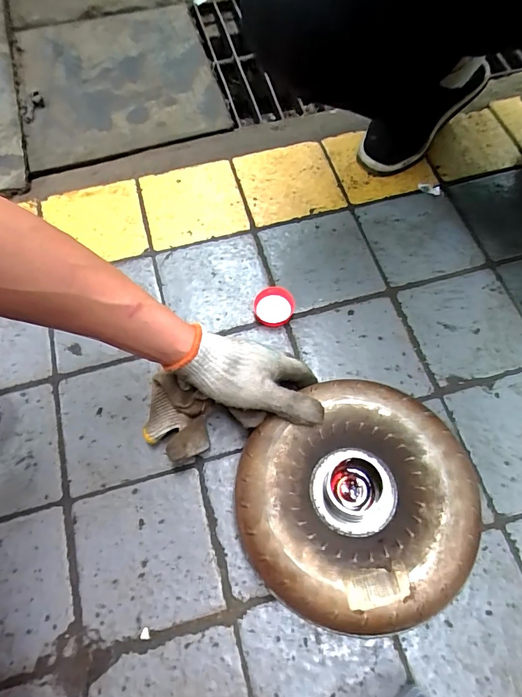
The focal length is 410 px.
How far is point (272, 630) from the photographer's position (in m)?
0.421

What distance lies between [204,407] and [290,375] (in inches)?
4.18

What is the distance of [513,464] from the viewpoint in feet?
1.584

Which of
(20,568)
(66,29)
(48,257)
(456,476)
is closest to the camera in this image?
(48,257)

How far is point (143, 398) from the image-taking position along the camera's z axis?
51.9 cm

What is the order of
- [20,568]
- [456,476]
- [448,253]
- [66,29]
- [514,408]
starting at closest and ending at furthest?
[456,476] → [20,568] → [514,408] → [448,253] → [66,29]

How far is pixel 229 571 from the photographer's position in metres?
0.443

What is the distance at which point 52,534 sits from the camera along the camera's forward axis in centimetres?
45.8

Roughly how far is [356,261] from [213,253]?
0.206m

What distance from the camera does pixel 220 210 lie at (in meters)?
0.641

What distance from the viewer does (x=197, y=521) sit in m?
0.463

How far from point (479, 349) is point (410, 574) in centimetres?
31.1

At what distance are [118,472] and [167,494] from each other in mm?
64

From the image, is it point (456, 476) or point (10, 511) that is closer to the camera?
point (456, 476)

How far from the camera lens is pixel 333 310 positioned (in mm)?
564

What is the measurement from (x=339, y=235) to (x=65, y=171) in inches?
18.93

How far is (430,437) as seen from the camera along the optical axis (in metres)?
0.396

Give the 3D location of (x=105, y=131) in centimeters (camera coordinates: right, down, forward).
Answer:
(-27.6, -38.4, 73.5)

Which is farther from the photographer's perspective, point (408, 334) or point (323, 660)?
point (408, 334)

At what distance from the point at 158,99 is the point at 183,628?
2.697 ft

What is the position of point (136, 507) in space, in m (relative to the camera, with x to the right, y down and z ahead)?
(-0.141, 0.179, 0.467)

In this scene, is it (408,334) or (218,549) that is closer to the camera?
(218,549)

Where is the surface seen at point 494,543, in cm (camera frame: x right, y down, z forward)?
(25.4, 21.2, 45.0)
